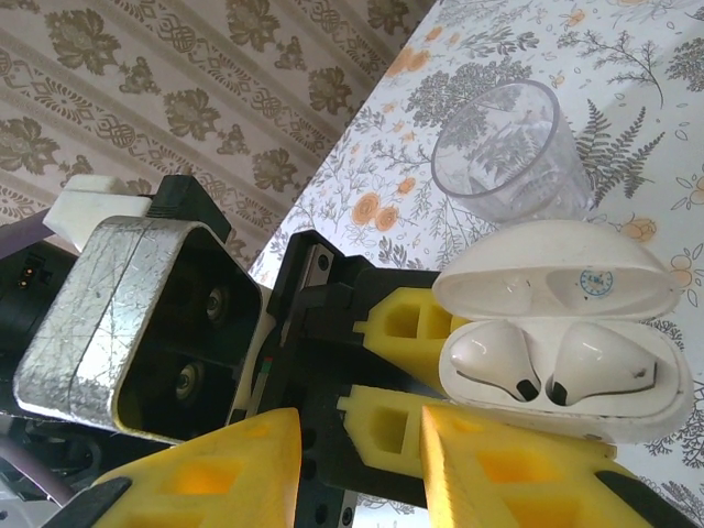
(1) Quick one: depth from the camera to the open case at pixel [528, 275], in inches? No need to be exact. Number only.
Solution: 3
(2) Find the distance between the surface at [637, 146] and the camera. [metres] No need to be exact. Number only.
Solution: 0.29
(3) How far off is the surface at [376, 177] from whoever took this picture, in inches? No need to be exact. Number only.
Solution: 19
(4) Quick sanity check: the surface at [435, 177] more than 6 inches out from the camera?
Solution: yes
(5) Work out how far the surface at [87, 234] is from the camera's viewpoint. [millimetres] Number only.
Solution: 102
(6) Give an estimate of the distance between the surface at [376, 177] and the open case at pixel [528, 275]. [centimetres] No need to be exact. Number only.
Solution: 41
